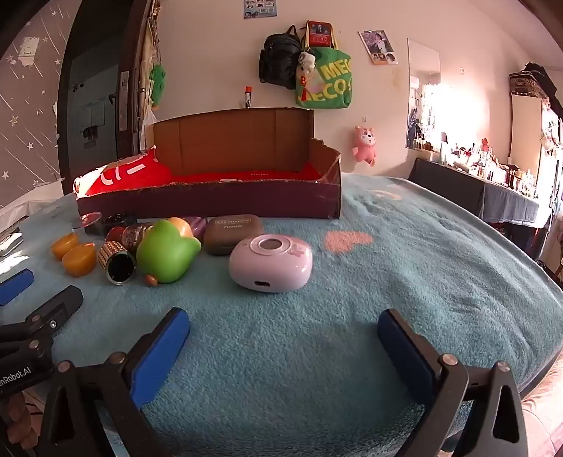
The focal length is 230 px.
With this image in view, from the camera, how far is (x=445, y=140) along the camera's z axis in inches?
48.66

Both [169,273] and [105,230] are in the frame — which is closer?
[169,273]

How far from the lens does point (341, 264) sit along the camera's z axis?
157mm

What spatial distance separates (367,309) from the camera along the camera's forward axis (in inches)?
4.50

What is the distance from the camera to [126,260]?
131 mm

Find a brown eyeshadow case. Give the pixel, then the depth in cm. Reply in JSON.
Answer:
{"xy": [233, 234], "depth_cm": 16.7}

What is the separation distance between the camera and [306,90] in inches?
41.26

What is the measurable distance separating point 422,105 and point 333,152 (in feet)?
5.07

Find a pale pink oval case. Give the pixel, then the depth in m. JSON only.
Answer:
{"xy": [271, 263], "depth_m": 0.123}

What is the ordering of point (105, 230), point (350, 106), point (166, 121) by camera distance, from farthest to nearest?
1. point (350, 106)
2. point (166, 121)
3. point (105, 230)

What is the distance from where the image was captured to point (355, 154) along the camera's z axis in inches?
50.16

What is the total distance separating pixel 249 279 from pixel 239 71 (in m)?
1.43

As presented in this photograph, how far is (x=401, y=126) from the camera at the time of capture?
1258 mm

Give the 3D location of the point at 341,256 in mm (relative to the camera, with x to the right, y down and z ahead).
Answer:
(46, 21, 168)

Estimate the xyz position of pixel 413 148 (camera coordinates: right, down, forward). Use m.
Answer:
(0.907, -0.577, 1.315)

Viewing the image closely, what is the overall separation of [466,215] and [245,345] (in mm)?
364

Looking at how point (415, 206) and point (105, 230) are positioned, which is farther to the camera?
point (415, 206)

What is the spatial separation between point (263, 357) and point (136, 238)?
0.432 feet

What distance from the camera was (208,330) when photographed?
0.10 m
